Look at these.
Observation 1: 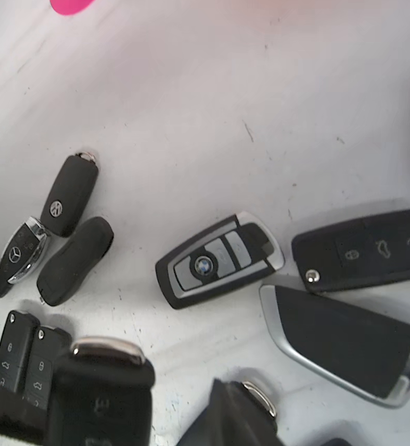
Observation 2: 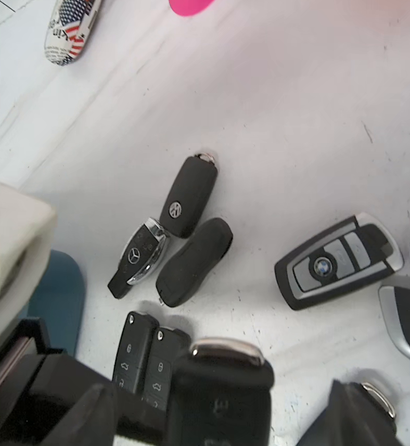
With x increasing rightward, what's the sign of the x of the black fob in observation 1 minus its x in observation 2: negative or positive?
negative

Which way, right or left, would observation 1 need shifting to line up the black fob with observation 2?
right

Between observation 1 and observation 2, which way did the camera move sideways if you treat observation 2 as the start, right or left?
right

